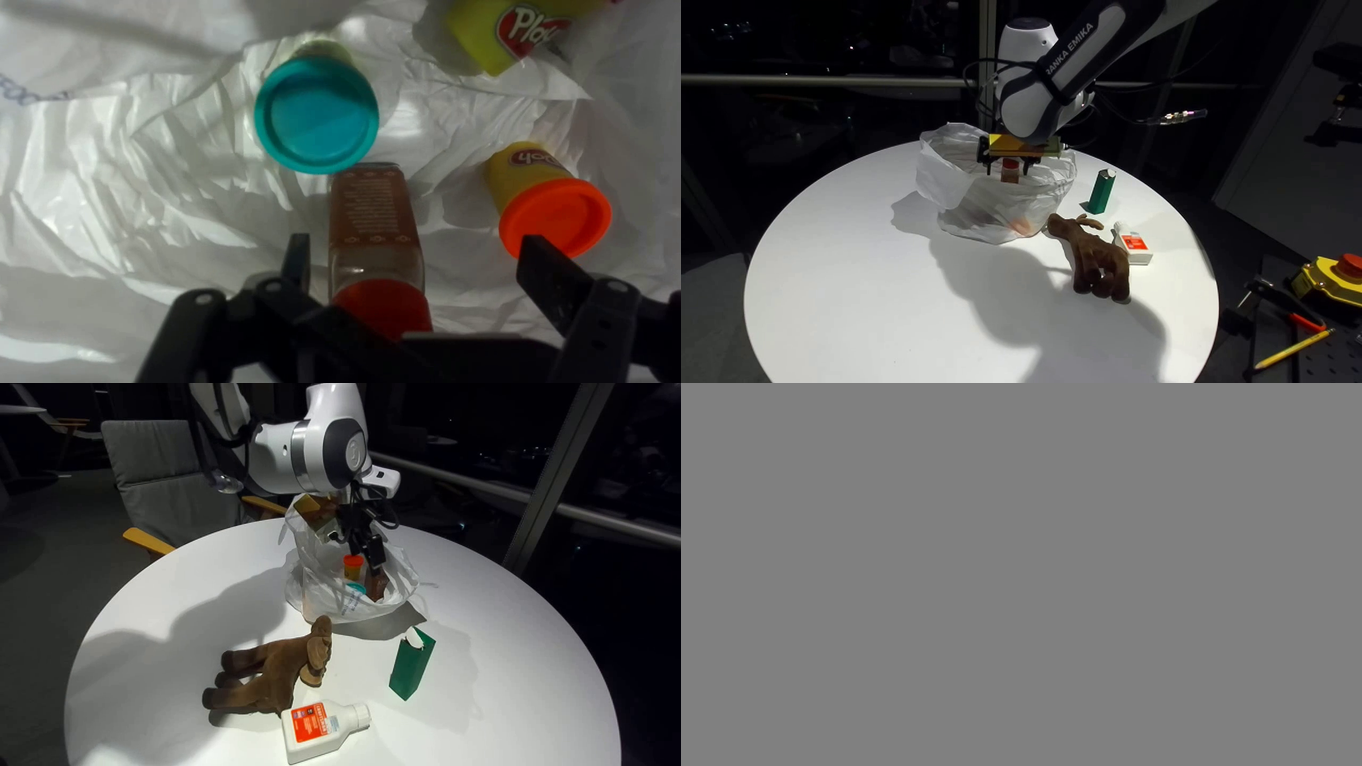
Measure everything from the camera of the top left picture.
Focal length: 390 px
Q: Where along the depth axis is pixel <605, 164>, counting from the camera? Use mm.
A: 224
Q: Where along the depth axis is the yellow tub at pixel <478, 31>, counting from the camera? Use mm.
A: 152
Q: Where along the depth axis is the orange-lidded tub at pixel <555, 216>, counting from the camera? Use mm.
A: 191
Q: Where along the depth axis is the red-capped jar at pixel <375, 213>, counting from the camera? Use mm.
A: 185
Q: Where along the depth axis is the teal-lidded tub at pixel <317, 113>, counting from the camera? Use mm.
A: 159
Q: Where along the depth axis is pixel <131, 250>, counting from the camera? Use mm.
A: 281
